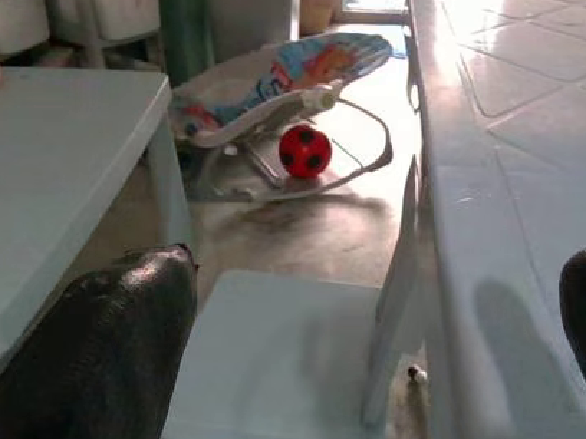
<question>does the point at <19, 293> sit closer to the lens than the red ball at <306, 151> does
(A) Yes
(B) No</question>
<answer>(A) Yes</answer>
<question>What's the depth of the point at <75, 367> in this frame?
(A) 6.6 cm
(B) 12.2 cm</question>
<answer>(A) 6.6 cm</answer>
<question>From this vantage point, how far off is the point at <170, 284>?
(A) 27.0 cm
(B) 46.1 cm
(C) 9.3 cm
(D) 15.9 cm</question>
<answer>(C) 9.3 cm</answer>
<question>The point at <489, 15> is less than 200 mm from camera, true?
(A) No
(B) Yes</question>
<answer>(A) No</answer>
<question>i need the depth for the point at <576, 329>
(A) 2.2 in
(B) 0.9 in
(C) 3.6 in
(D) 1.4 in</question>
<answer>(C) 3.6 in</answer>
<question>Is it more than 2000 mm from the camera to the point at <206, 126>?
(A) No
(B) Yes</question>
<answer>(A) No</answer>
